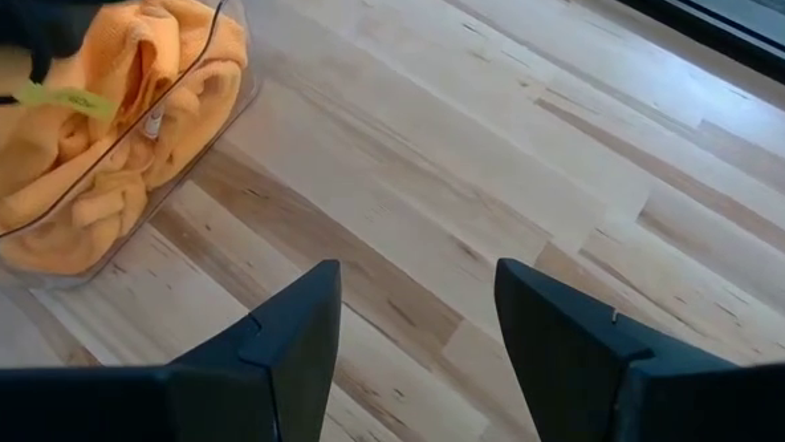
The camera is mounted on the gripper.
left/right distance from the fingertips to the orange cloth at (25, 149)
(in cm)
21.2 centimetres left
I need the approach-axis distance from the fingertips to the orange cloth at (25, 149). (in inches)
5.5 inches
